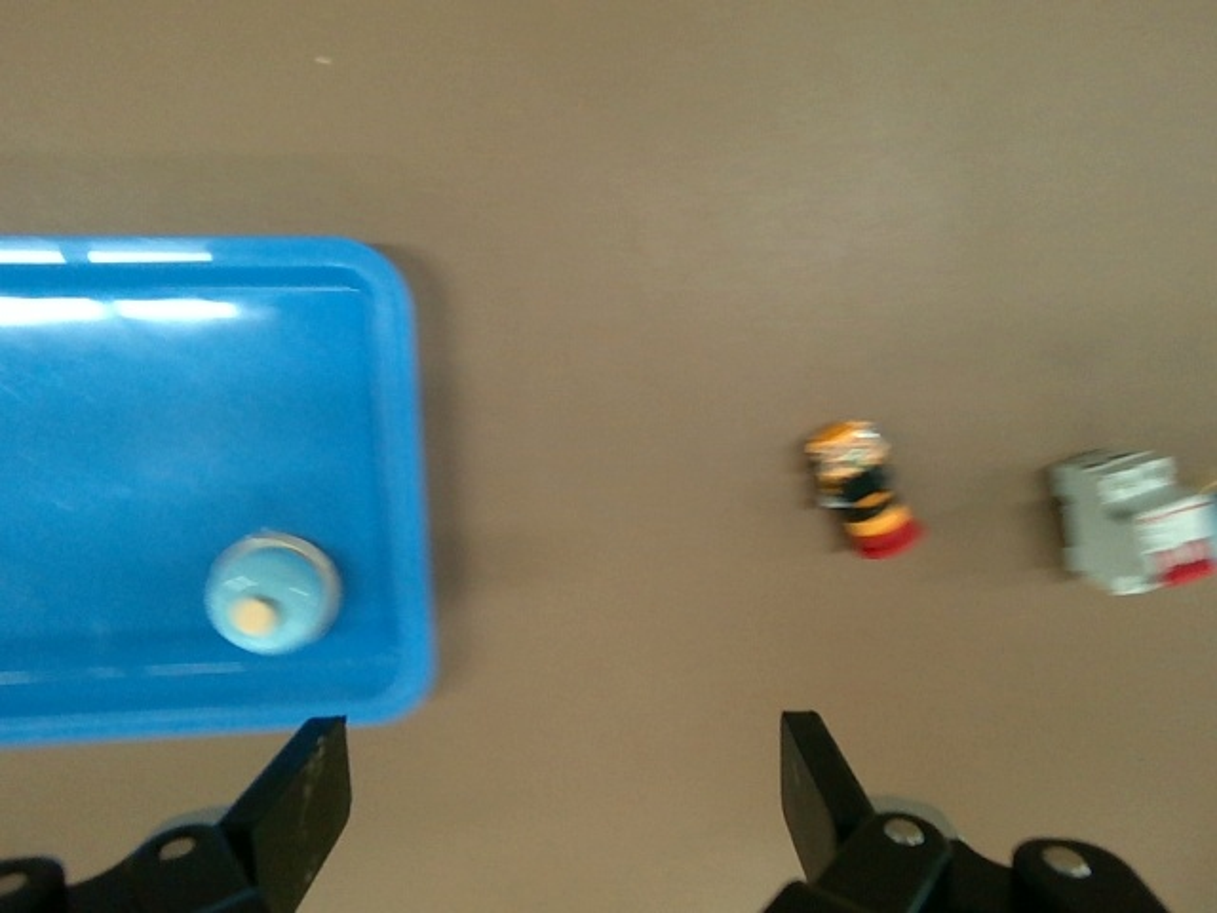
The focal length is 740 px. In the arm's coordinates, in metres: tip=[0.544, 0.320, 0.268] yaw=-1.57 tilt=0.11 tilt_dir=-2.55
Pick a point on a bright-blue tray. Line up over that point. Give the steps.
Bright-blue tray: pixel (210, 390)
Going straight down, the gripper lands at: (560, 469)
Offset right in the image: about -0.186 m
Offset up in the image: about 0.050 m
Image right, in the arm's axes = (cos(yaw), sin(yaw)) = (cos(-1.57), sin(-1.57)) = (0.001, -1.000)
Image up, in the arm's axes = (-sin(yaw), cos(yaw)) = (1.000, 0.001)
Move = offset right * image right + offset up * image up = -0.186 * (0.001, -1.000) + 0.050 * (1.000, 0.001) = (0.050, 0.186) m
Target = tip + move = (0.544, 0.320) + (0.050, 0.186) = (0.594, 0.506) m
Length of the move = sqrt(0.050^2 + 0.186^2) = 0.193 m
Lined up already (within 0.02 m)? 0.193 >= 0.02, so no
